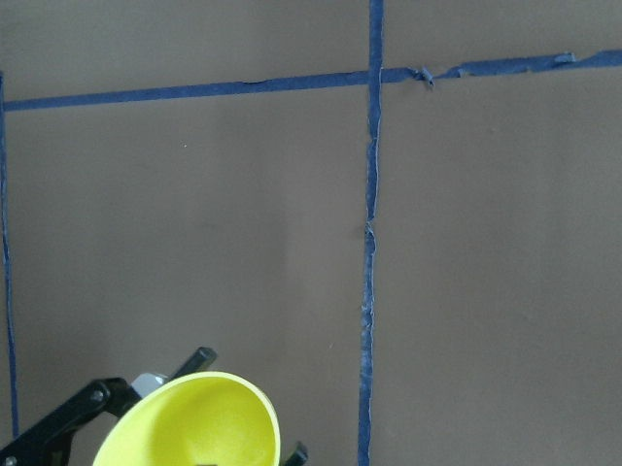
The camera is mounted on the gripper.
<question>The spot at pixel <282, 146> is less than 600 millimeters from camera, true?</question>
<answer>yes</answer>
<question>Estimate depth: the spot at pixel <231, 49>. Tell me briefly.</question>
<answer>366 millimeters.</answer>
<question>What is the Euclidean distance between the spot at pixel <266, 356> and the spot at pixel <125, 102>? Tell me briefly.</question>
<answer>The distance is about 261 millimeters.</answer>
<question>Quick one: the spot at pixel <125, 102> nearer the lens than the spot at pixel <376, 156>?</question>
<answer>no</answer>
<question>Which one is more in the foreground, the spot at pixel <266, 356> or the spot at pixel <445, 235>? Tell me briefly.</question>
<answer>Closer: the spot at pixel <445, 235></answer>
